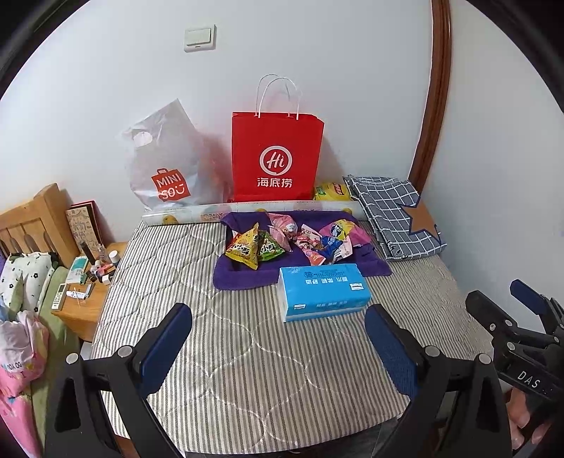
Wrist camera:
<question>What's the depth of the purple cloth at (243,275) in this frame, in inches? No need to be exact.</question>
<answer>16in.</answer>
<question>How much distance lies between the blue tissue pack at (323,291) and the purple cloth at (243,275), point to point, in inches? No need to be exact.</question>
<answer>6in.</answer>
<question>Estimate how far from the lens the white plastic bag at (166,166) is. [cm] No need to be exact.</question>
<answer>45cm.</answer>
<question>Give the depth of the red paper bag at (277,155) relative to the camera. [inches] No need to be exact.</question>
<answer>21in.</answer>
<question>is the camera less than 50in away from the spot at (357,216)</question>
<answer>Yes.</answer>
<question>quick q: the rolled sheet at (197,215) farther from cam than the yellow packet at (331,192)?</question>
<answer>No.</answer>
